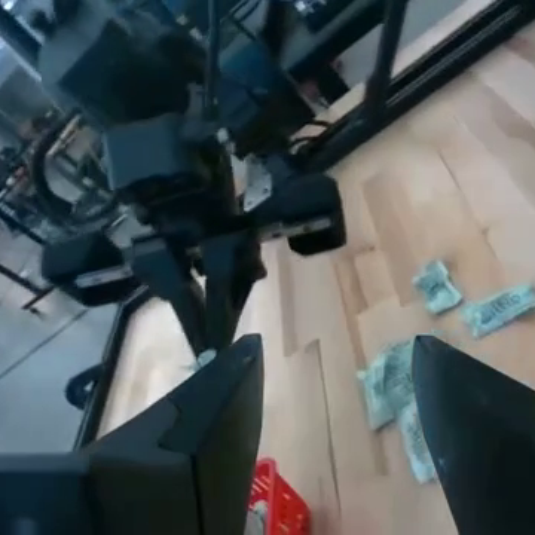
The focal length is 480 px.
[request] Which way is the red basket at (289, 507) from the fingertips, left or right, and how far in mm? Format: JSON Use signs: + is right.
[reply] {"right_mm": -15}
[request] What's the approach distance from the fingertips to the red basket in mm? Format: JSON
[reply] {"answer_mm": 156}
